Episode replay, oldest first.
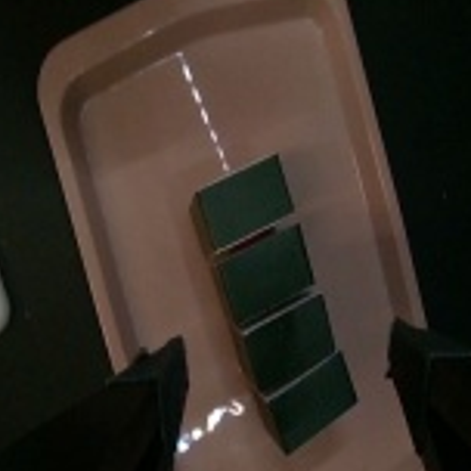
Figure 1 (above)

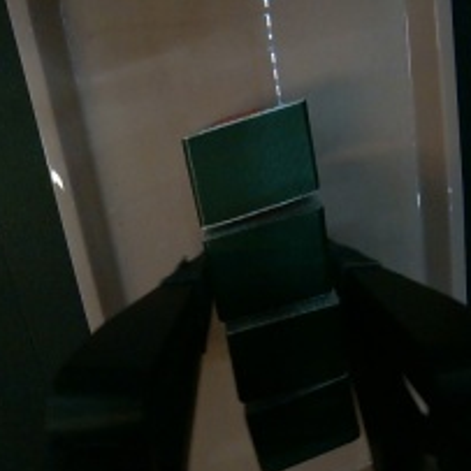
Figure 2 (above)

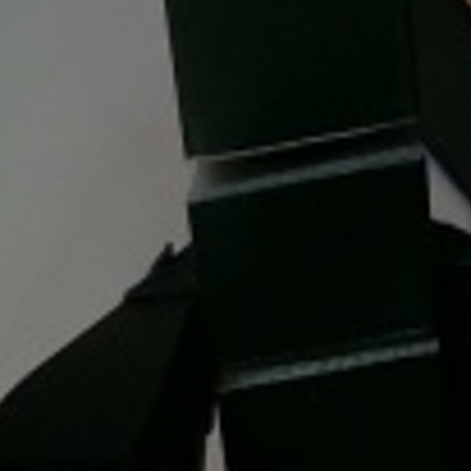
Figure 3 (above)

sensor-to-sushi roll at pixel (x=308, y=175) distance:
99 mm.
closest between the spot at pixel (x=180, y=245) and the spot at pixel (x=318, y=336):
The spot at pixel (x=318, y=336).
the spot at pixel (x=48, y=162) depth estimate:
304 mm.
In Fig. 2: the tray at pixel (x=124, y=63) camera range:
142 mm.
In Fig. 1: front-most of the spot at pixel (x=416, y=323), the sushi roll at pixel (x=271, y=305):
The sushi roll at pixel (x=271, y=305).
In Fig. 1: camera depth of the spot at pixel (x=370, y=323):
257 mm.
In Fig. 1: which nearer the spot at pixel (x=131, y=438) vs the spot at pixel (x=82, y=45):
The spot at pixel (x=131, y=438).
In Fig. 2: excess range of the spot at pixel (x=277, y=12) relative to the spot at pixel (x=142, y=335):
54 mm.
